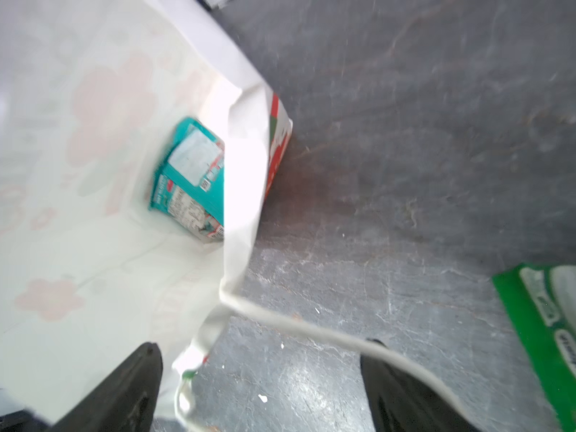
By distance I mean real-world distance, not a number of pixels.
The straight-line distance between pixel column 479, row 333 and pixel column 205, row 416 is 29.5cm.
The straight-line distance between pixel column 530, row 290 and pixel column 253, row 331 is 22.6cm.
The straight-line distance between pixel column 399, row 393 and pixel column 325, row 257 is 16.8cm.
